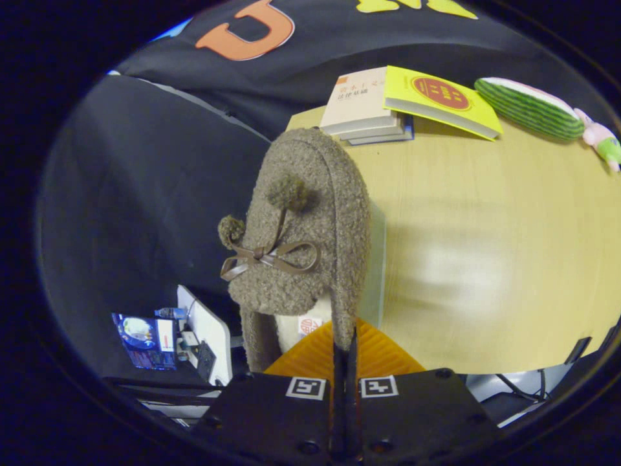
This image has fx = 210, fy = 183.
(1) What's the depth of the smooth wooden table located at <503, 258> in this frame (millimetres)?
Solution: 250 mm
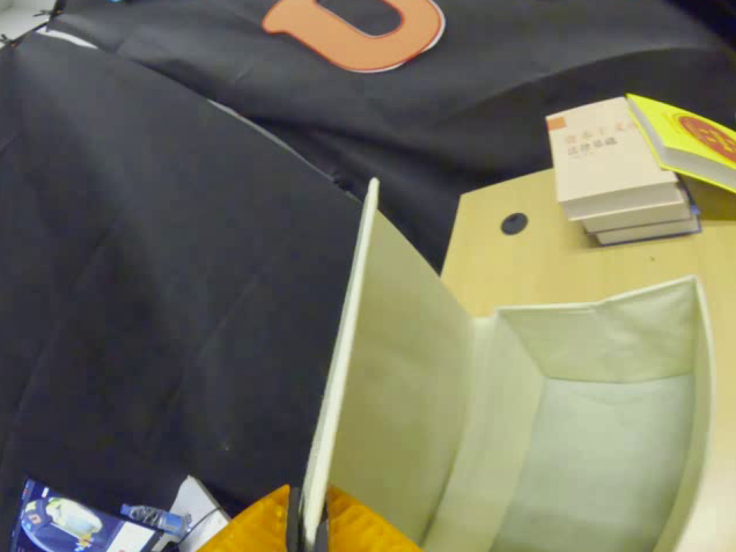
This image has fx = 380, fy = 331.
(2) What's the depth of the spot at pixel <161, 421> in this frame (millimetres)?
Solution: 760 mm
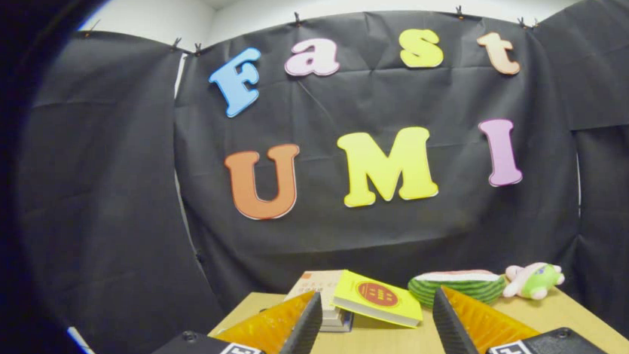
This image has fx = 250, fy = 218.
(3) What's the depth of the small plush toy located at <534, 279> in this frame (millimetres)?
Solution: 441 mm
